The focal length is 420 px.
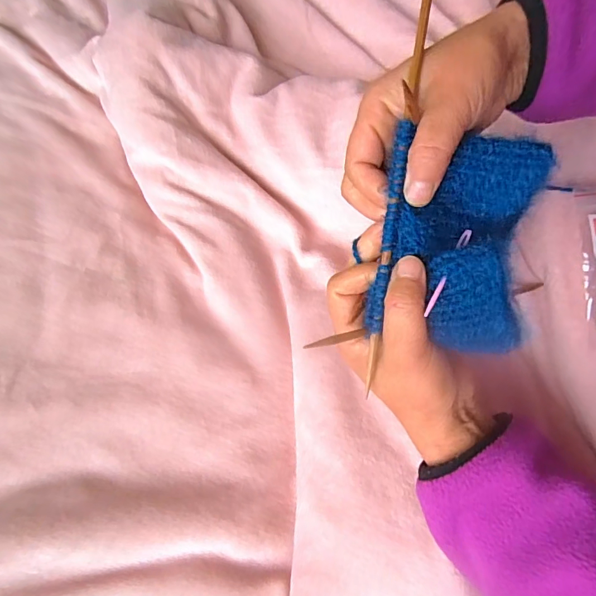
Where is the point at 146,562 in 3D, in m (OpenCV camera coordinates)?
(-0.127, 0.222, 0.353)

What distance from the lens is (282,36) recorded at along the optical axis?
0.588m

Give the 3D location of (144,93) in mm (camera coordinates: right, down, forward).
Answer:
(-173, -231, 475)

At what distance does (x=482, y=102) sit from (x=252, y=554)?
14.33 inches

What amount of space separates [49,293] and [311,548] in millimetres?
376

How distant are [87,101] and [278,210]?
0.317 metres

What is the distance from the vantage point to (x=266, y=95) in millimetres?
477

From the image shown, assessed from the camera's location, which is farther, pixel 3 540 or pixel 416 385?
pixel 3 540

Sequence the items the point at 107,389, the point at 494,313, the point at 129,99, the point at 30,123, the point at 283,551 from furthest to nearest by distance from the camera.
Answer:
the point at 30,123 → the point at 129,99 → the point at 107,389 → the point at 283,551 → the point at 494,313

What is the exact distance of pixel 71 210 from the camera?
1.646 ft

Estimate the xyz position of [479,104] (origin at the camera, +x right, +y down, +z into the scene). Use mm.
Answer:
(93, -100, 216)

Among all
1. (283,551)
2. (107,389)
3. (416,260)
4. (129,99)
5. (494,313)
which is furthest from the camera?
(129,99)

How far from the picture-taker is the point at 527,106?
10.34 inches

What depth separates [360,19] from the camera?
572mm

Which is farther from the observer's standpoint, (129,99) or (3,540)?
(129,99)

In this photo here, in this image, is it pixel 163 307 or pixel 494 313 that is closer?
pixel 494 313

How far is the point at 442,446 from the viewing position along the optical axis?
25.0 cm

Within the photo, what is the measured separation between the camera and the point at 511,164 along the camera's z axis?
221 mm

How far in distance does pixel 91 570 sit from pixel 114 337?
0.208m

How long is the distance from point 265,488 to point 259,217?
0.281 meters

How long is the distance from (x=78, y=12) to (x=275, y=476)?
68.7cm

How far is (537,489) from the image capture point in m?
0.227

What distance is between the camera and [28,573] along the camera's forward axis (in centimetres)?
34.8
